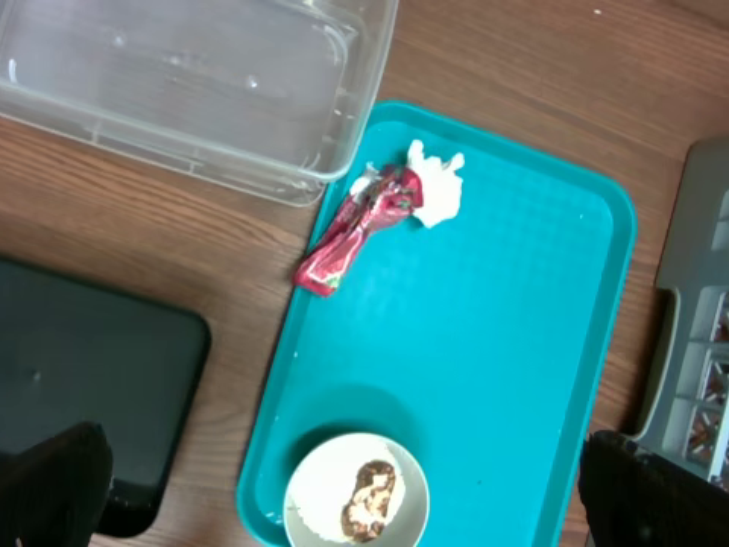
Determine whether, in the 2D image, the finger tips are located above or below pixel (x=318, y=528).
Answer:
Above
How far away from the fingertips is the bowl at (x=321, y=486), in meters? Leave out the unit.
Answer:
0.365
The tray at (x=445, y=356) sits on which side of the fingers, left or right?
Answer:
right
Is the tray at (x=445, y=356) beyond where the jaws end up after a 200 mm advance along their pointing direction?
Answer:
Yep
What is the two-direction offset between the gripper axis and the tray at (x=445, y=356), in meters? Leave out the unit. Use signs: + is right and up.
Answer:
[0.093, -0.201]
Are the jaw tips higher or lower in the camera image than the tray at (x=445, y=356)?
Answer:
Lower
